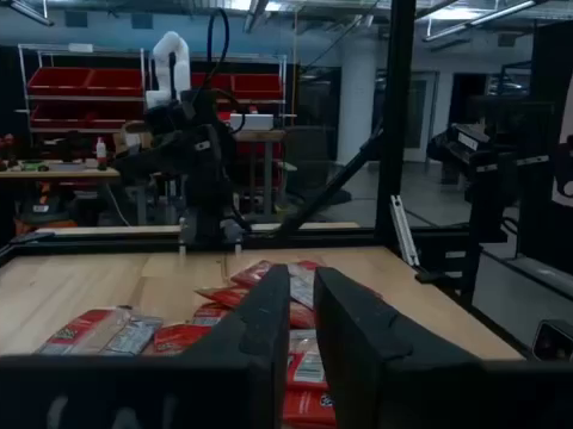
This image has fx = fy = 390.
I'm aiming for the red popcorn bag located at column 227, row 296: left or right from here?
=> left
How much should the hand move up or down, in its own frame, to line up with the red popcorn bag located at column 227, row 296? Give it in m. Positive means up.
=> -0.211
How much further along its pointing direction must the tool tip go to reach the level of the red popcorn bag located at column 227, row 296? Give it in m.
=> 0.340
